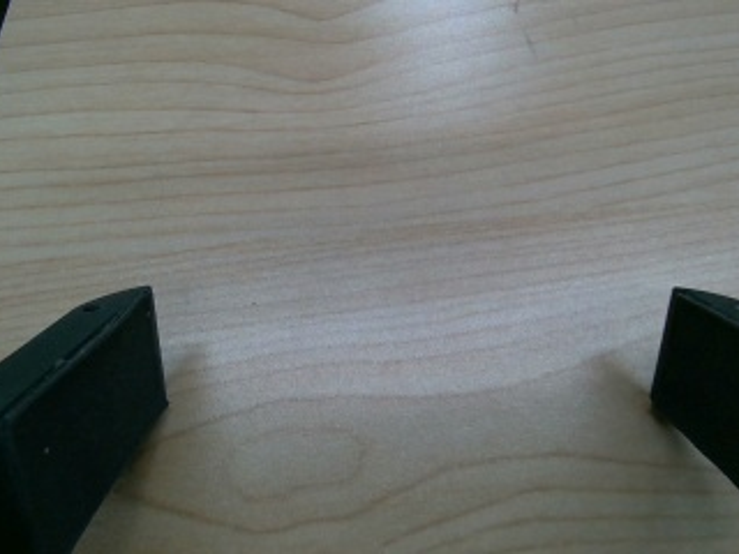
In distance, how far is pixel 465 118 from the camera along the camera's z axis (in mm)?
128

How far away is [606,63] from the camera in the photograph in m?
0.138

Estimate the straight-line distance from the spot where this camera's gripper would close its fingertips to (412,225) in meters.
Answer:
0.019

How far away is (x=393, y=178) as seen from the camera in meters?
0.120

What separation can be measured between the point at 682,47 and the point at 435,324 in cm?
11.1

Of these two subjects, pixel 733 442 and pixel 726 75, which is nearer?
pixel 733 442

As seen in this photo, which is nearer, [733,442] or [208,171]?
[733,442]

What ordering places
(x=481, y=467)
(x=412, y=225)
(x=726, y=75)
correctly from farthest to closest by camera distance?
1. (x=726, y=75)
2. (x=412, y=225)
3. (x=481, y=467)

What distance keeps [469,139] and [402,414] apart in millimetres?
70

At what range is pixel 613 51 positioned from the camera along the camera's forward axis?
140 mm

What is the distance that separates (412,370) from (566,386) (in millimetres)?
30

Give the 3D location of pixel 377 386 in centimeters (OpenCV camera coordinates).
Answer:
(0.2, 2.1, 9.8)

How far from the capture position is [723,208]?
117 millimetres

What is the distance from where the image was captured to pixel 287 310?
10.5cm

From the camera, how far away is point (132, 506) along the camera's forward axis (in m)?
0.088

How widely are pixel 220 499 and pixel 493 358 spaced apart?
0.057m

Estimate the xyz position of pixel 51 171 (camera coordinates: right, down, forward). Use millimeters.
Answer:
(-77, -26, 120)

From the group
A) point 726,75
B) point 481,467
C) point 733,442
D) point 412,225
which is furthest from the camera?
point 726,75

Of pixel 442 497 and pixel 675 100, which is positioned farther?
pixel 675 100

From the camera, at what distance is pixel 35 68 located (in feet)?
0.447

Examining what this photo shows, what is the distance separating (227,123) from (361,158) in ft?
0.118

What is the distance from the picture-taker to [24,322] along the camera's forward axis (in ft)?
0.339

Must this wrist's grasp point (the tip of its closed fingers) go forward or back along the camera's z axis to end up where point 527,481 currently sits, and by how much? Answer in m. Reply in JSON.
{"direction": "back", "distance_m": 0.023}

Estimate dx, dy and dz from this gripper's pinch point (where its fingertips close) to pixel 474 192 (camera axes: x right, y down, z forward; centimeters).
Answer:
(1.7, -2.7, 0.5)

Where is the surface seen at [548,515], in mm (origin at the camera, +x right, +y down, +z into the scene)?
(31, 42, 88)

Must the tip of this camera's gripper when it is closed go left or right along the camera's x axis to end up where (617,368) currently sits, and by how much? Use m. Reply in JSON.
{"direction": "right", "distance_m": 0.041}

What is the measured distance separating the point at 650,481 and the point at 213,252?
0.319ft
